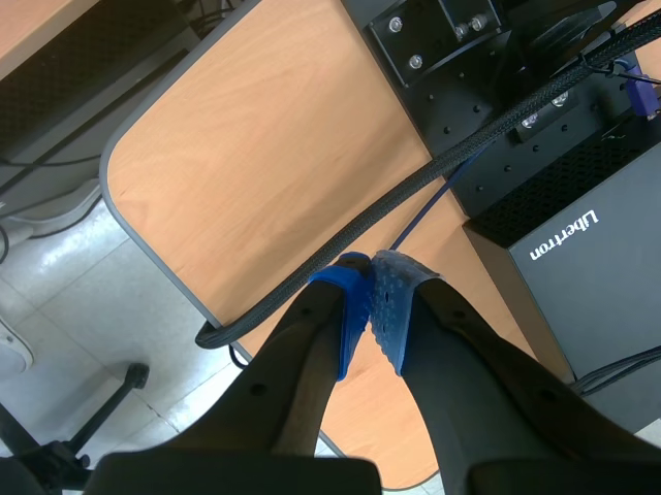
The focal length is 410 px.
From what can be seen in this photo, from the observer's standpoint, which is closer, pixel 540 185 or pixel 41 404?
pixel 540 185

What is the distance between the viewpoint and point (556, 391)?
0.069 metres

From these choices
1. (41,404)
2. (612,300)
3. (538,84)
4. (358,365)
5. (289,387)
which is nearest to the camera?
(289,387)

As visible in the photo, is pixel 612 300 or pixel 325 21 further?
pixel 612 300

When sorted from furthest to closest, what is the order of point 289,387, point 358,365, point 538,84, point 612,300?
point 358,365
point 612,300
point 538,84
point 289,387

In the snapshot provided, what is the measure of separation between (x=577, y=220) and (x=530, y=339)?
6.21 inches

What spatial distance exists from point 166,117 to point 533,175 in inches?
12.43

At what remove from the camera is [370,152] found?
1.127 feet

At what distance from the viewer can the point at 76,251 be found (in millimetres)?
1053

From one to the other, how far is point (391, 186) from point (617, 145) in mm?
184

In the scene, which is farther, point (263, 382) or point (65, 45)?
point (65, 45)

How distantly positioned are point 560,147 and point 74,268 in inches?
44.89

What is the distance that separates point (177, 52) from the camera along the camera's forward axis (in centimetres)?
50.6

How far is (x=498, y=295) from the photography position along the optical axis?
411mm

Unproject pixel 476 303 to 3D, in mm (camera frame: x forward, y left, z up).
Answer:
(412, -146, -49)

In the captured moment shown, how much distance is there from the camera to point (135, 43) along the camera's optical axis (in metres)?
0.442

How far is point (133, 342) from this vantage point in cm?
115.6

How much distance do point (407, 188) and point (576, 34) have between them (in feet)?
0.480

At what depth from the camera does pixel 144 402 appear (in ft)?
4.007

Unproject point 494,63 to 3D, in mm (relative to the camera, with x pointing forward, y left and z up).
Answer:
(326, -130, 156)

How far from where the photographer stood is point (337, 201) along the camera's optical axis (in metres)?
0.352

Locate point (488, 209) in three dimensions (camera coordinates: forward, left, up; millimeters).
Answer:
(369, -141, 42)

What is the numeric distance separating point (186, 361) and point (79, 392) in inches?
12.58
